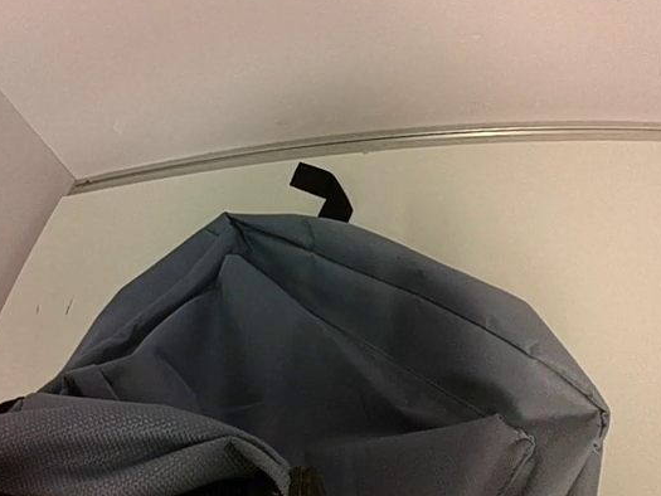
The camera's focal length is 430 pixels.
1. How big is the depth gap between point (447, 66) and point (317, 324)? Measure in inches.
roughly 5.0 inches
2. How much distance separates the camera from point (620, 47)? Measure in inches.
roughly 12.8 inches
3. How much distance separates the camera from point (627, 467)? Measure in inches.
roughly 8.1 inches
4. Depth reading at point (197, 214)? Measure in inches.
roughly 17.9 inches
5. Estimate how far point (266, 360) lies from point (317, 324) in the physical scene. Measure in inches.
roughly 1.6 inches
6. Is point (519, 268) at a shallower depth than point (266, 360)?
no
